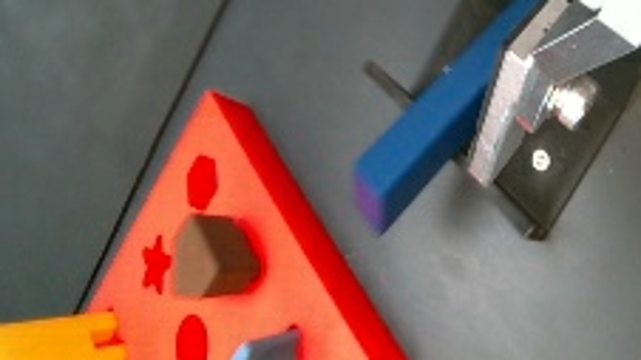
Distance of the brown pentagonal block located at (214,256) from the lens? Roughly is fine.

282 mm

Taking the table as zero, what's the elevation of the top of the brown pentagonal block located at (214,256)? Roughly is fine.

100 mm

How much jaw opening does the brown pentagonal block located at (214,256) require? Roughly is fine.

54 mm

